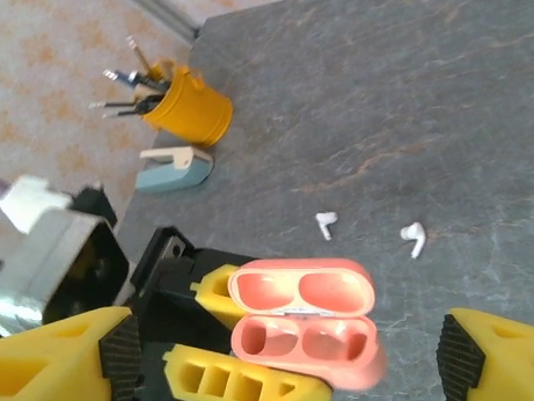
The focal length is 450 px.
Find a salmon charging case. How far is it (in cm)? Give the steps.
Pixel: (307, 325)
Edges: (235, 326), (373, 323)
Size in pixels = √((373 − 235)² + (326 − 323)²) = 138 px
Physical size ≈ 5.6 cm
Depth = focal length × physical size / size in pixels = 450 × 5.6 / 138 = 18.3 cm
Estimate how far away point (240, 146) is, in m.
0.658
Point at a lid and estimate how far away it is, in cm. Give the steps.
Pixel: (268, 286)
Edges: (228, 288), (372, 288)
Size in pixels = 372 − 228 = 144 px
Physical size ≈ 5.9 cm
Depth = focal length × physical size / size in pixels = 450 × 5.9 / 144 = 18.4 cm
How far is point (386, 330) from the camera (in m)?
0.418
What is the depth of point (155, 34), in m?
0.892
